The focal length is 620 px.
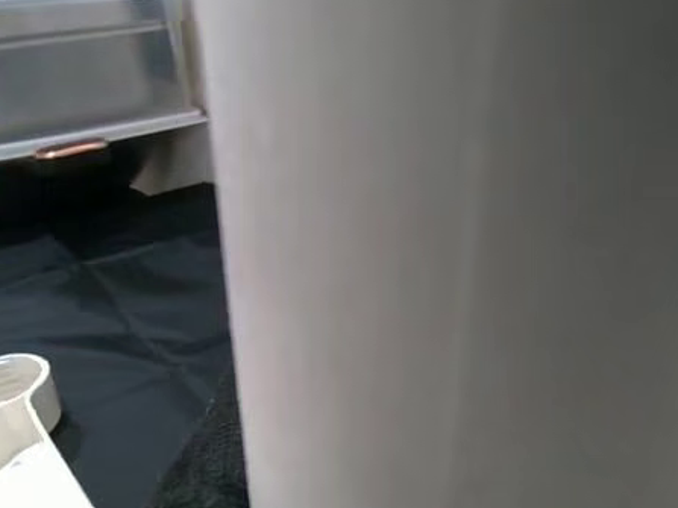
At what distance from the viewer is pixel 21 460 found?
0.272 metres

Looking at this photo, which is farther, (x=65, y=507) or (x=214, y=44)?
(x=65, y=507)

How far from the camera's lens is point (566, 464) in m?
0.052

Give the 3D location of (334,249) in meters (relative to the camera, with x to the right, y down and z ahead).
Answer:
(0.000, 0.000, 0.051)

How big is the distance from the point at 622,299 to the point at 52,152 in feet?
2.005

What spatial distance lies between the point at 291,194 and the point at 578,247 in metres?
0.023

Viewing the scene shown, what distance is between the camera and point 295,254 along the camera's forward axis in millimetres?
53

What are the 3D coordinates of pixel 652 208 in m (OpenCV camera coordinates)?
(0.023, -0.003, 0.043)

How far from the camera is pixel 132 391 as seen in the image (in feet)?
1.069

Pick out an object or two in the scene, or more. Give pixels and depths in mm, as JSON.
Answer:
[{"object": "white tube", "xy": [504, 290], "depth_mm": 47}]

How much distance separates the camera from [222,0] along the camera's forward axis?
0.167 ft

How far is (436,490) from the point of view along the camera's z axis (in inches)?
2.20

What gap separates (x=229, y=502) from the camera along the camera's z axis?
0.065m

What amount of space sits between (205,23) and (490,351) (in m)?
0.037

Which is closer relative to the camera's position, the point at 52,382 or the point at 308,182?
the point at 308,182

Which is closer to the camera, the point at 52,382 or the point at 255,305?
the point at 255,305

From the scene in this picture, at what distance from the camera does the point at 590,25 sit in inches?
1.55
